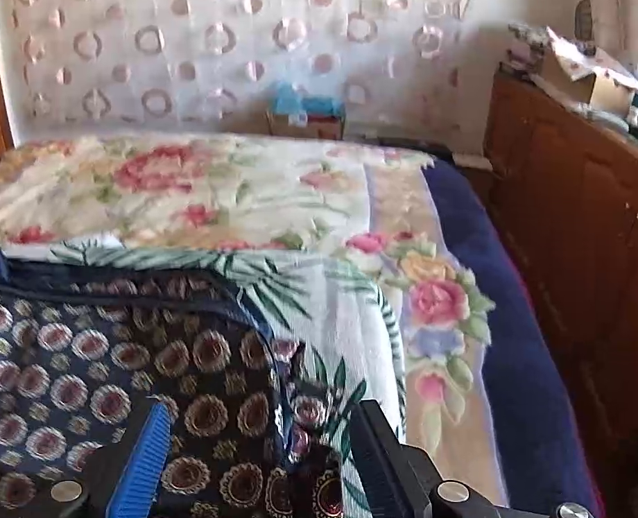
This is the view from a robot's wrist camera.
(1) Quick one: the surface at (576, 68) nearer the lens than the surface at (369, 51)?
(1) Yes (2) No
Solution: 1
(2) Which is the far one, the surface at (419, 243) or the surface at (69, 30)?
(1) the surface at (69, 30) (2) the surface at (419, 243)
Solution: 1
(3) Less than 40 cm from the camera: is that where the surface at (222, 189) is?
(1) Yes (2) No
Solution: 2
(4) Estimate the camera's range to the surface at (87, 178).
(1) 31.3 cm (2) 102.9 cm (3) 56.8 cm
Solution: 2
(5) Can you estimate how far the surface at (69, 30) is from the surface at (18, 229)?
(1) 63.4 cm (2) 134.7 cm (3) 285.9 cm (4) 607.1 cm
Solution: 2
(6) 130 cm: is the surface at (18, 229) farther than that from the camera?
(1) Yes (2) No
Solution: 2
